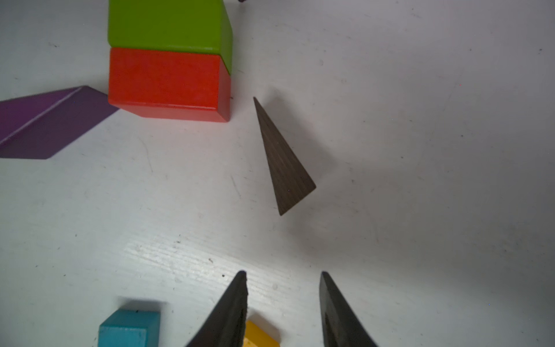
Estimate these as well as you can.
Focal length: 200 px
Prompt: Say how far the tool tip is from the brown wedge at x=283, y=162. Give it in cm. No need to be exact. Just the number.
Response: 6

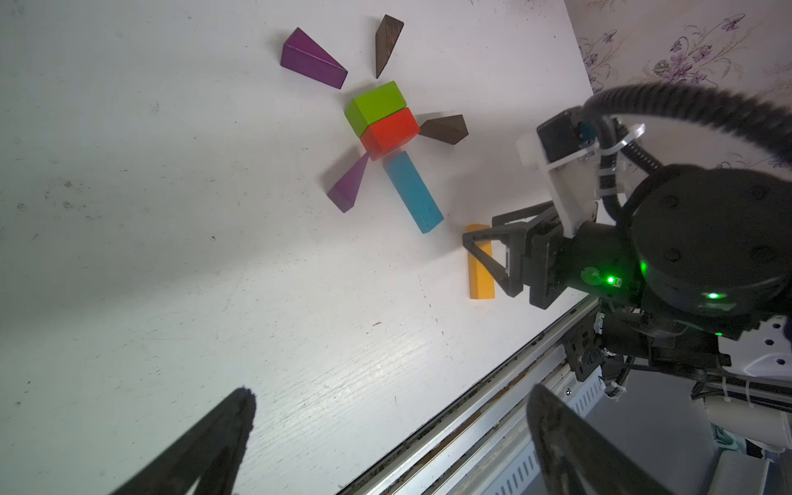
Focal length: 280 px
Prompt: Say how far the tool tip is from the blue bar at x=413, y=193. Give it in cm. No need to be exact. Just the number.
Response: 25

